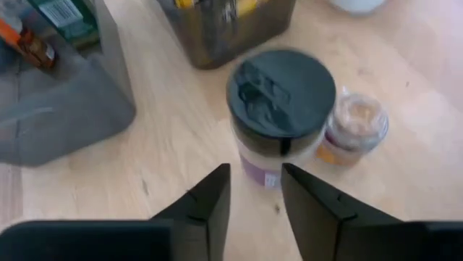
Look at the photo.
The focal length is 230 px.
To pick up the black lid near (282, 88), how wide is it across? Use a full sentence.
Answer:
The estimated width of the black lid near (282, 88) is 0.044 metres.
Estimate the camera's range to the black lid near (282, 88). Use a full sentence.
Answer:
Along the camera's viewing axis, the black lid near (282, 88) is 0.097 metres out.
